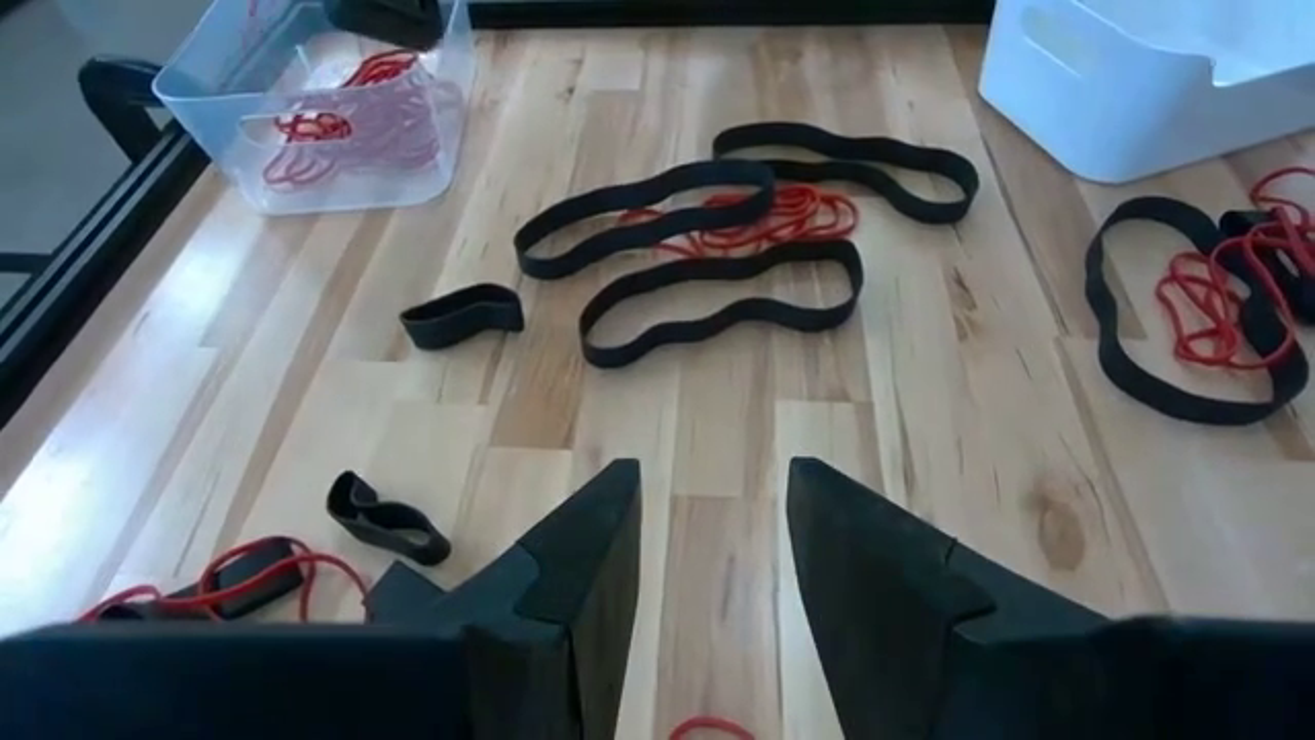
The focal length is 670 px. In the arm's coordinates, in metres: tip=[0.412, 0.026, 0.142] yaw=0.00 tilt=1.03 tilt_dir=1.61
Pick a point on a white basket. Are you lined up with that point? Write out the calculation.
White basket: pixel (1143, 83)
Where the gripper would land if it went straight down: (724, 709)
Gap right in the image ≈ 0.220 m
Gap up in the image ≈ 0.261 m
Image right, in the arm's axes = (cos(yaw), sin(yaw)) = (cos(0.00), sin(0.00)) = (1.000, 0.000)
Image up, in the arm's axes = (-sin(yaw), cos(yaw)) = (0.000, 1.000)
Move = gap right × image right + gap up × image up = 0.220 × (1.000, 0.000) + 0.261 × (0.000, 1.000) = (0.220, 0.261) m
Goal = tip + move = (0.412, 0.026) + (0.220, 0.261) = (0.632, 0.287) m
Length of the move = √(0.220² + 0.261²) = 0.341 m
Lined up (within 0.02 m)? 0.341 ≥ 0.02, so no
